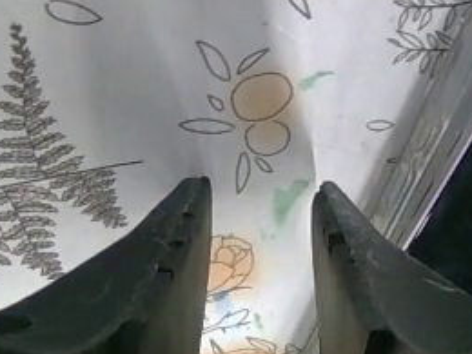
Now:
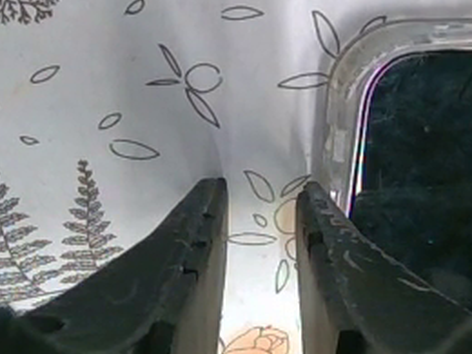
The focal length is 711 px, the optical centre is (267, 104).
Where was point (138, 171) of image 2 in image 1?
[79, 39]
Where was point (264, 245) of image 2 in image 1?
[220, 135]
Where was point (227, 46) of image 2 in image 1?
out of view
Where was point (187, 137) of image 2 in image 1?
out of view
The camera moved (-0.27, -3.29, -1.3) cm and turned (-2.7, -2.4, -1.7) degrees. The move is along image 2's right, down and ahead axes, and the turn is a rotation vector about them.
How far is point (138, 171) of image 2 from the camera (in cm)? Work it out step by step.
Same point in image 1: (79, 39)
Lens distortion: small
With the camera's turn undone = (79, 39) rotated by (2.7, 2.4, 1.7) degrees = (112, 1)
Disparity in y = 1 - 171 = -170 px
Pixels from centre = 1 - 104 = -103 px
Depth = (focal length * move down - pixels from centre * move ahead) / disparity = (711 * (-3.29) - (-103) * (-1.3)) / (-170) = (-2339.19 - 133.9) / (-170) = -2473.09 / (-170) = 14.5 cm
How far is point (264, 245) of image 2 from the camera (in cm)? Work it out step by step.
Same point in image 1: (220, 135)
Lens distortion: small
With the camera's turn undone = (220, 135) rotated by (2.7, 2.4, 1.7) degrees = (249, 100)
Disparity in y = 100 - 245 = -145 px
Pixels from centre = 100 - 104 = -4 px
Depth = (focal length * move down - pixels from centre * move ahead) / disparity = (711 * (-3.29) - (-4) * (-1.3)) / (-145) = (-2339.19 - 5.2) / (-145) = -2344.39 / (-145) = 16.2 cm
